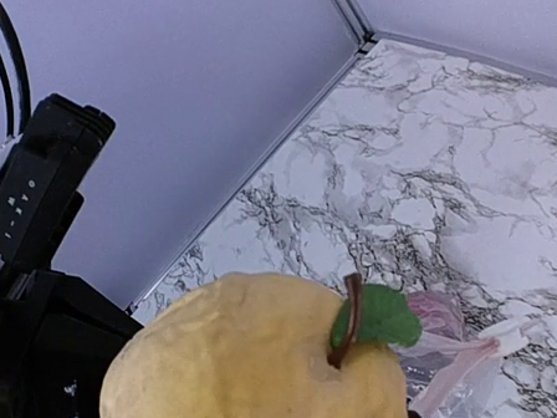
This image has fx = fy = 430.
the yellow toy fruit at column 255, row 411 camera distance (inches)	3
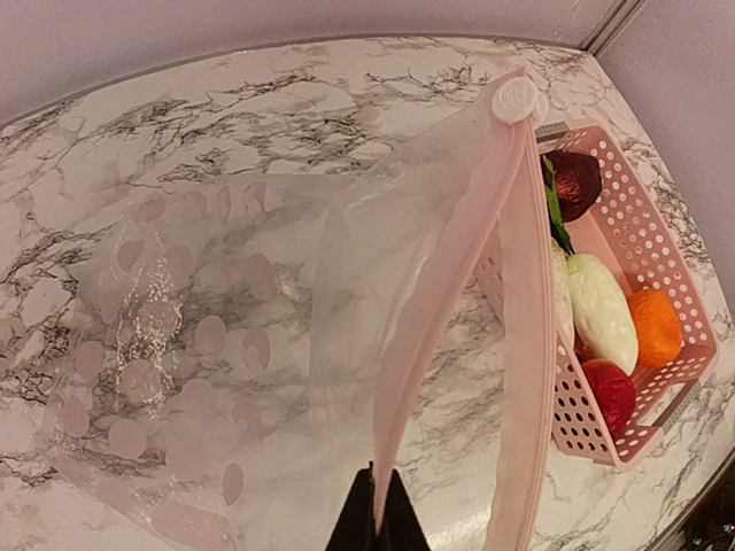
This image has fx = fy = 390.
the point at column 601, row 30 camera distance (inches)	21
